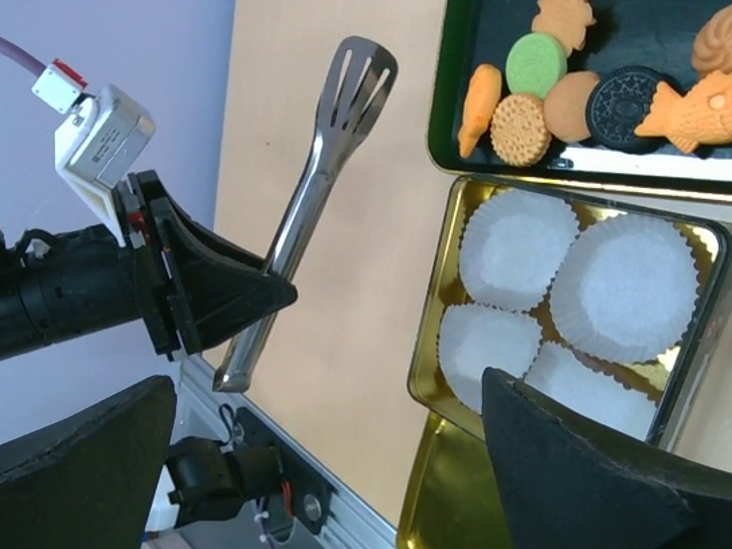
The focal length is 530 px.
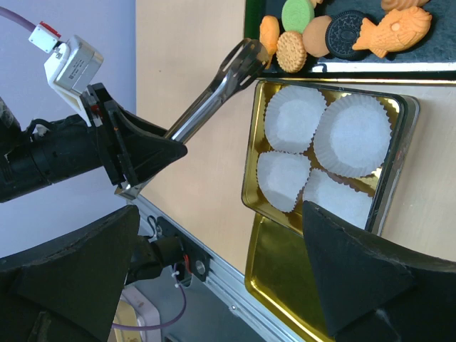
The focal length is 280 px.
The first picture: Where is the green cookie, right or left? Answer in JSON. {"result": "right"}
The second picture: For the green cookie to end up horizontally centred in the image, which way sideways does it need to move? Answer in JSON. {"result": "left"}
